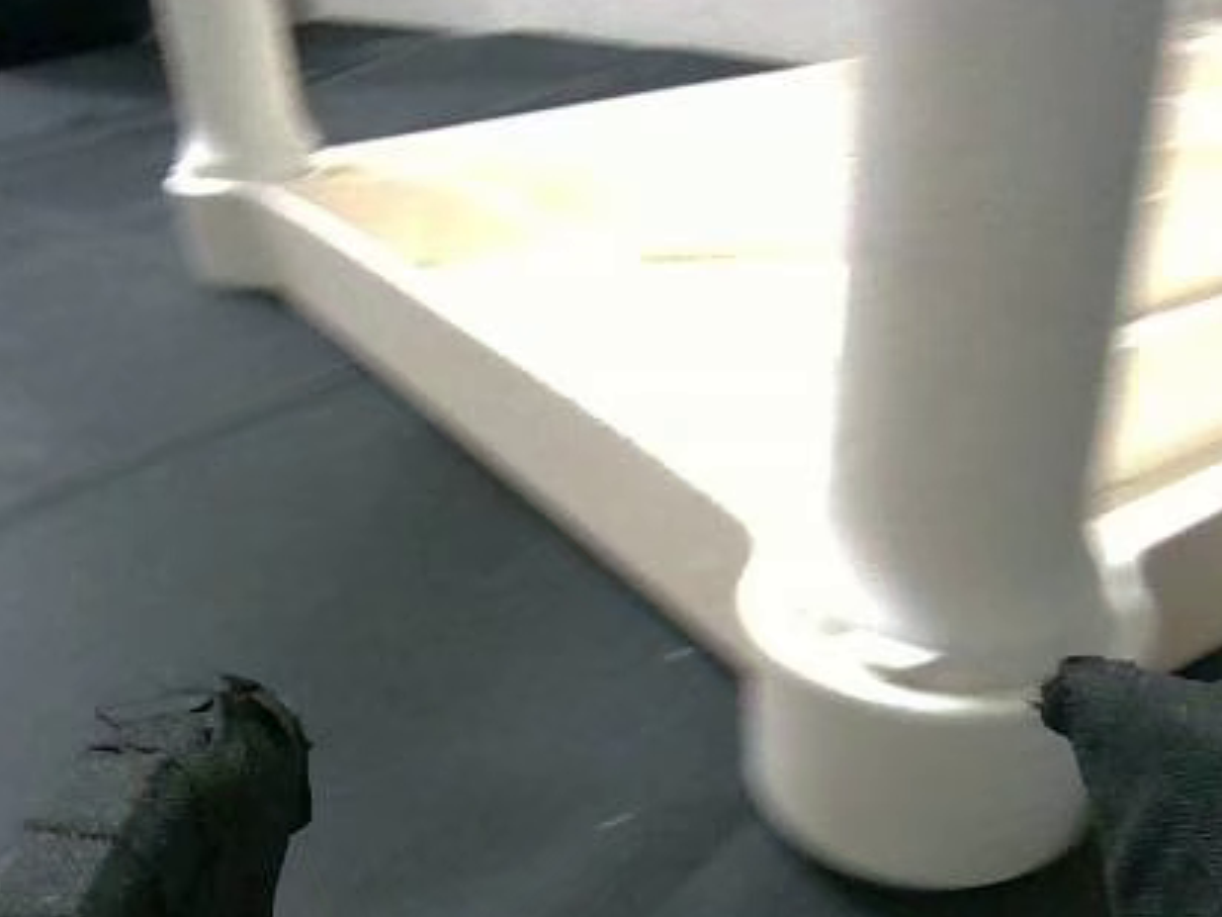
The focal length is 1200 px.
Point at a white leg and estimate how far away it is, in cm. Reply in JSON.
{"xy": [247, 132], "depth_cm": 40.0}
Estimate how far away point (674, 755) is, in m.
0.213
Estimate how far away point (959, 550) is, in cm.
15.6
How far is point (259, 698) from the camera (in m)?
0.093
